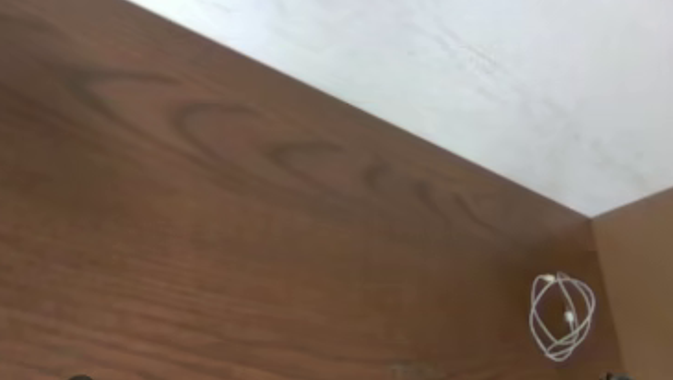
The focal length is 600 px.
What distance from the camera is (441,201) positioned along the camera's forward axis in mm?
775

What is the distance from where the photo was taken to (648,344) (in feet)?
3.066

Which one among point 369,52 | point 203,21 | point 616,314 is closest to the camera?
point 203,21

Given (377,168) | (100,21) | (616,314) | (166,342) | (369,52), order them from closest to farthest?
(166,342) → (100,21) → (369,52) → (377,168) → (616,314)

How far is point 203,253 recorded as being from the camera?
1.682ft

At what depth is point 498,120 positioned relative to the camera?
77.1cm

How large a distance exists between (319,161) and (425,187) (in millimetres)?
174

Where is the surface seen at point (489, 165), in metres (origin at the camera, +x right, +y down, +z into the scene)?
(0.225, -0.036, 0.873)

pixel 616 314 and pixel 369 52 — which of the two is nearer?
pixel 369 52

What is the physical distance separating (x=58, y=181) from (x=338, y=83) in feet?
1.090

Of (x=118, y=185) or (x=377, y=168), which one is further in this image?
(x=377, y=168)

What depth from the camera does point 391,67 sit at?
2.175 feet

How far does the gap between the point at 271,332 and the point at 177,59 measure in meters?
0.268

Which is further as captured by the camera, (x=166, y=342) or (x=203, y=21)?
(x=203, y=21)

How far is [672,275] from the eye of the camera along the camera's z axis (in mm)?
931

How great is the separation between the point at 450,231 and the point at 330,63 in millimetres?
269

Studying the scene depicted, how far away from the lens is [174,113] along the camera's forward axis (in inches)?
21.49

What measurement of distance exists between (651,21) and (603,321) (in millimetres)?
535

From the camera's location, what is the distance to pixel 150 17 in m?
0.566

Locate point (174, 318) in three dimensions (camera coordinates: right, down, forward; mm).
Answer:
(-127, 101, 473)

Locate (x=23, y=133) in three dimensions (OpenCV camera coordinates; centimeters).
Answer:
(-23.1, -4.1, 44.8)

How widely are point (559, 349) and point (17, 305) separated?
27.55 inches

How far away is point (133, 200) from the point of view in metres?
0.488
